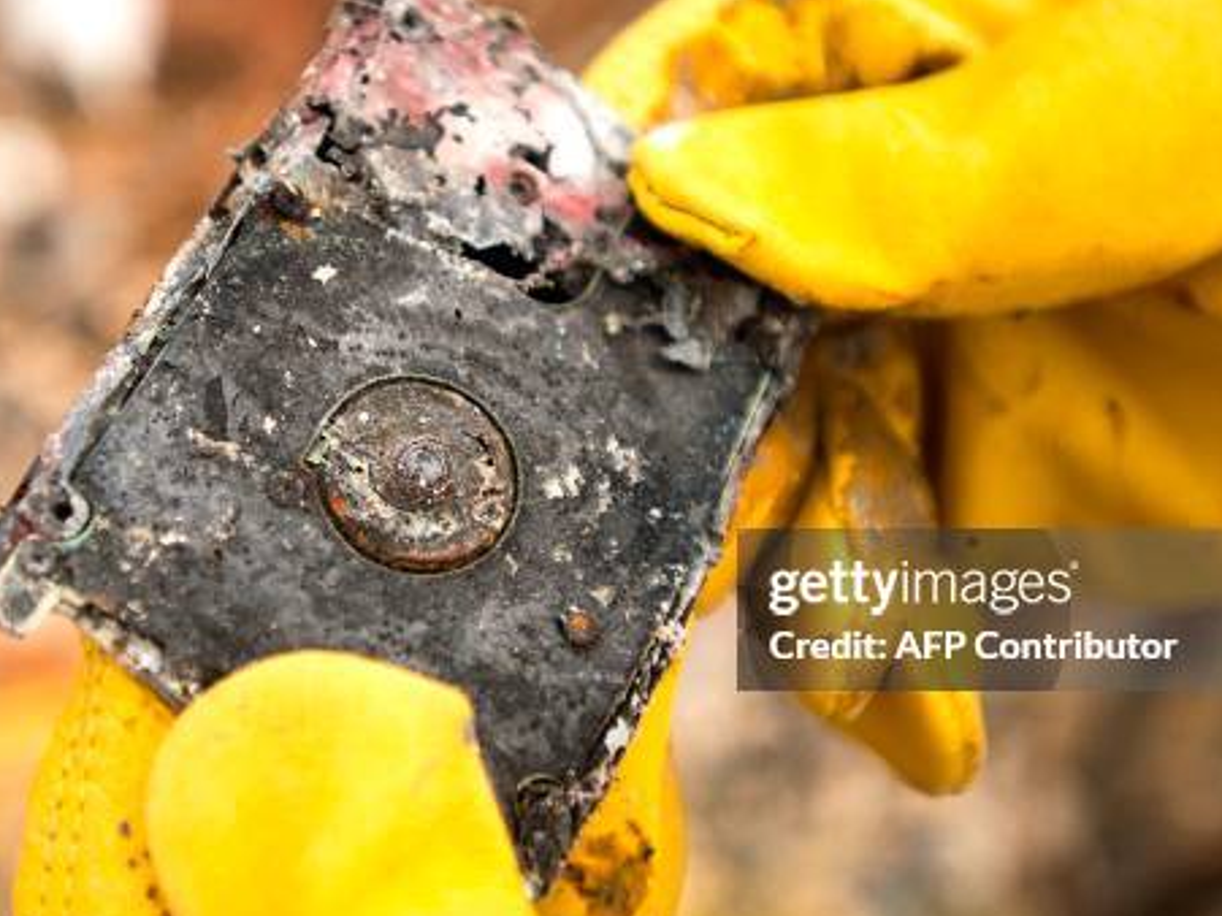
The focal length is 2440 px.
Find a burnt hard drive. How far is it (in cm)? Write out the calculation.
Pixel: (413, 407)
Edge pixels: (185, 700), (592, 98)
Size in the image = √((592 - 185)² + (700 - 98)²) = 727 px
True size ≈ 9.3 cm
Distance from the camera = focal length × true size / size in the image = 2440 × 9.3 / 727 = 31.2 cm
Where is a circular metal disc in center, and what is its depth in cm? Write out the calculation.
Pixel: (415, 475)
Edge pixels: (326, 421), (502, 529)
Size in the image = √((502 - 326)² + (529 - 421)²) = 206 px
True size ≈ 2.6 cm
Distance from the camera = focal length × true size / size in the image = 2440 × 2.6 / 206 = 30.8 cm
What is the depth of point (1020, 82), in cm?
32.9
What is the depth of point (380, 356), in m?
0.312
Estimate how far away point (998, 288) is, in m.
0.334
